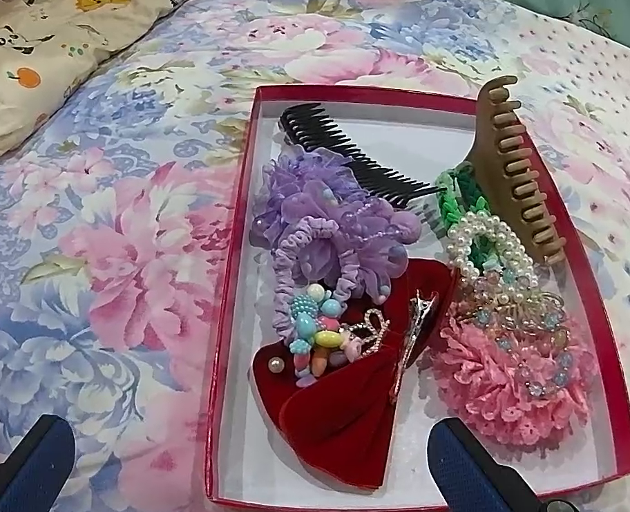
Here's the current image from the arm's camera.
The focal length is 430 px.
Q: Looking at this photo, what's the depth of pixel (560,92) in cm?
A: 39.7
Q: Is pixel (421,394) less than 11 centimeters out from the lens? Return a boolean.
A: False
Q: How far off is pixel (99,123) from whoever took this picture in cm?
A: 32.2
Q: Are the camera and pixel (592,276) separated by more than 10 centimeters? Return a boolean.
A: True
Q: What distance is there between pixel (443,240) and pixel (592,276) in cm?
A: 9.8
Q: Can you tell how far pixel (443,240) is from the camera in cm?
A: 25.8
